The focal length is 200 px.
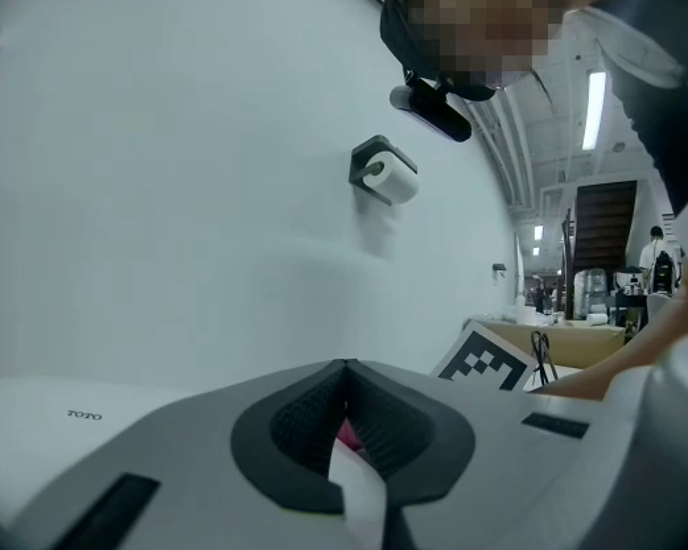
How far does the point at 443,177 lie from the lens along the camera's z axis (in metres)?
0.841

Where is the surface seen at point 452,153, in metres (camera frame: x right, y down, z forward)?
(0.643, -0.711, 0.978)

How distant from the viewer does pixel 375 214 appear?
51.4 centimetres

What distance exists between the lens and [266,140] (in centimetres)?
31.8

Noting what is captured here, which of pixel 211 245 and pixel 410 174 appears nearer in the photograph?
pixel 211 245

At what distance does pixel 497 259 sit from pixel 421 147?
1.646 meters

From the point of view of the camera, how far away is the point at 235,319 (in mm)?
295

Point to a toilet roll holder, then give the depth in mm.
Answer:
(384, 176), 389 mm

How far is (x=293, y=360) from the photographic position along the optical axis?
35.9cm

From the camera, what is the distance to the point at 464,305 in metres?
0.985

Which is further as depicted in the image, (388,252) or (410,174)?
(388,252)

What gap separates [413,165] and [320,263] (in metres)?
0.368

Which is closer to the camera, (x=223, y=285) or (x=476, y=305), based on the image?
(x=223, y=285)

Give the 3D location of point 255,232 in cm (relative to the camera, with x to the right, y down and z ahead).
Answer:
(-14.9, -7.0, 31.6)

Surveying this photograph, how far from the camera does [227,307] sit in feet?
0.943

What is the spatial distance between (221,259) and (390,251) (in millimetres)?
422

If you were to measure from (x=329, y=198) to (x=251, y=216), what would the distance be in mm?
177

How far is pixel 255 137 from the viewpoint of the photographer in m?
0.305
